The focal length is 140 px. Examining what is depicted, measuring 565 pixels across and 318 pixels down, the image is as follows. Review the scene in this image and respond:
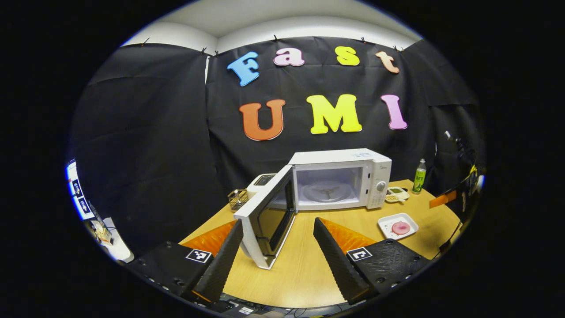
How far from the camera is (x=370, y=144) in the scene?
2.539 ft

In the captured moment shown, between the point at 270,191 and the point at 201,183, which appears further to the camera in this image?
the point at 201,183

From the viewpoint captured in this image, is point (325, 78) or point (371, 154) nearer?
point (371, 154)

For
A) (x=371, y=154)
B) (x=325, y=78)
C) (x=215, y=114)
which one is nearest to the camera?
(x=371, y=154)

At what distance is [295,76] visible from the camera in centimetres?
79.5

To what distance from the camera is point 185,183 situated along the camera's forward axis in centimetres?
76.9

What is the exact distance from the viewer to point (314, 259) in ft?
0.967

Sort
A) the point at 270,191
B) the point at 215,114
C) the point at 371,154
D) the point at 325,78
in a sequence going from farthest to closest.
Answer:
the point at 215,114 → the point at 325,78 → the point at 371,154 → the point at 270,191

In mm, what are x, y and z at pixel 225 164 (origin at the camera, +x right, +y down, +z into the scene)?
(-393, 20, 948)

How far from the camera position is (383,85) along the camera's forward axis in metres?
0.668

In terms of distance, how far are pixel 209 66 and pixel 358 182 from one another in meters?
1.416

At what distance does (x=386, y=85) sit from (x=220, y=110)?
1.230 metres

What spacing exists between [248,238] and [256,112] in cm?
83.9

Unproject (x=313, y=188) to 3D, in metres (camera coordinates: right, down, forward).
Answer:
(0.160, 0.149, 0.682)

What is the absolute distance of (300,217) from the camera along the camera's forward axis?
529mm

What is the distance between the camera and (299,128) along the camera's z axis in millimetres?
850

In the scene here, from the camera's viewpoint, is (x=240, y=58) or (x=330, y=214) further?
(x=240, y=58)

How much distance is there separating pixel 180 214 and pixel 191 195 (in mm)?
178

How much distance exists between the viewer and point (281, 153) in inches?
34.80

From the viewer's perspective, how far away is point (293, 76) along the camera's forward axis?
795mm

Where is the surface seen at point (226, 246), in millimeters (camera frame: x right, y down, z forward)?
(-43, 75, 87)

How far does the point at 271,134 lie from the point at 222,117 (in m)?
0.383

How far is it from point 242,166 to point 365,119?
0.900m
